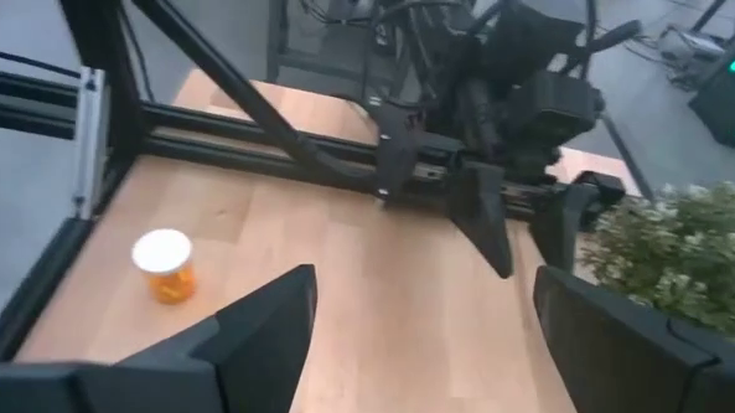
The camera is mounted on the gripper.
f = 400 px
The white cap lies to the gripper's left.
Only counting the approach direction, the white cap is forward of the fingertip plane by 21.7 centimeters.
